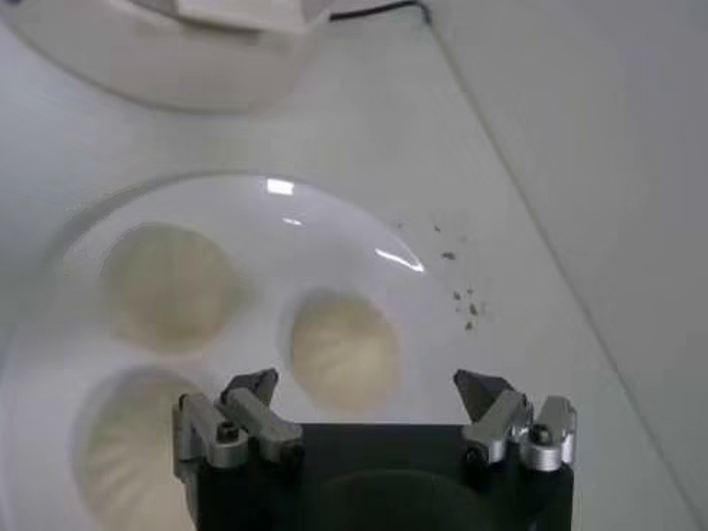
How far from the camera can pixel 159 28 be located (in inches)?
11.91

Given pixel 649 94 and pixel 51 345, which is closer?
pixel 51 345

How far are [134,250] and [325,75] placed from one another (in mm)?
281

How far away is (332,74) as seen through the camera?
490 mm

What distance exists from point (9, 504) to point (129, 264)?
0.14 metres

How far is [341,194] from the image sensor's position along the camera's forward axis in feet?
1.41

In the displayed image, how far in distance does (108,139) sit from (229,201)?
10.4 cm

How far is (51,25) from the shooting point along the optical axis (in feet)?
1.11

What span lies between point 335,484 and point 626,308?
440 millimetres

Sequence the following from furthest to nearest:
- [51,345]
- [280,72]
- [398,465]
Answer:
[280,72] → [51,345] → [398,465]

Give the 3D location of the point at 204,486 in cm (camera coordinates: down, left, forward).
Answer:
(6.2, 4.2, 13.0)

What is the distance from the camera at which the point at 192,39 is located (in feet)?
1.03

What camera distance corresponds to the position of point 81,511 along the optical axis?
9.45 inches

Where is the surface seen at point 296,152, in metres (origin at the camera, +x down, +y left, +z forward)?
(-0.102, 0.052, 0.425)

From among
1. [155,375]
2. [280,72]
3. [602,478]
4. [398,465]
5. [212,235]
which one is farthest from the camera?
[602,478]

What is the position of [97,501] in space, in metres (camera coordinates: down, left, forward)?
(0.125, 0.137, 0.246)

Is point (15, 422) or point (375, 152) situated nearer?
point (15, 422)

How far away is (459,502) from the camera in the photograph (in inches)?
4.81

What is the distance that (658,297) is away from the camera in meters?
0.45

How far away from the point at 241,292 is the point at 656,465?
431 mm

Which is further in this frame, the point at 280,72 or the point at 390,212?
the point at 390,212

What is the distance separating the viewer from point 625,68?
438 millimetres

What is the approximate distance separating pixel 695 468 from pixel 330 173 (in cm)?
43.6
